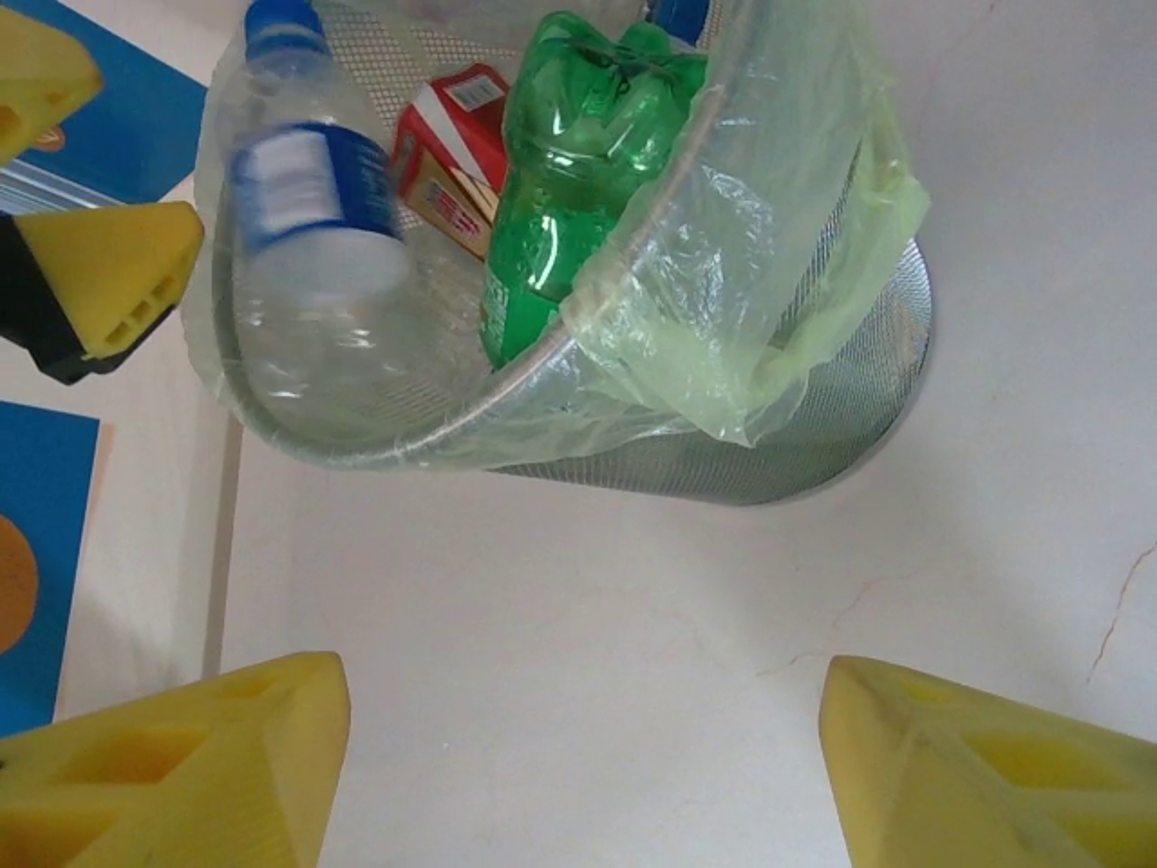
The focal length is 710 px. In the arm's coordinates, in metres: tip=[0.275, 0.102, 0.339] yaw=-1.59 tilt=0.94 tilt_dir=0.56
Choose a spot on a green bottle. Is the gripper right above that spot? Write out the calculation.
Green bottle: at (597, 107)
Spot straight below the gripper: (981, 651)
Error right in the picture ~ -0.030 m
Error up in the picture ~ 0.137 m
Picture right, in the arm's axes = (cos(yaw), sin(yaw)) = (cos(-1.59), sin(-1.59)) = (-0.019, -1.000)
Picture up, in the arm's axes = (-sin(yaw), cos(yaw)) = (1.000, -0.019)
Move = error right * picture right + error up * picture up = -0.030 * (-0.019, -1.000) + 0.137 * (1.000, -0.019) = (0.138, 0.027) m
New position = tip + move = (0.275, 0.102) + (0.138, 0.027) = (0.413, 0.129) m
Distance to move = sqrt(0.138**2 + 0.027**2) = 0.141 m
Lined up (within 0.02 m)? 0.141 >= 0.02, so no
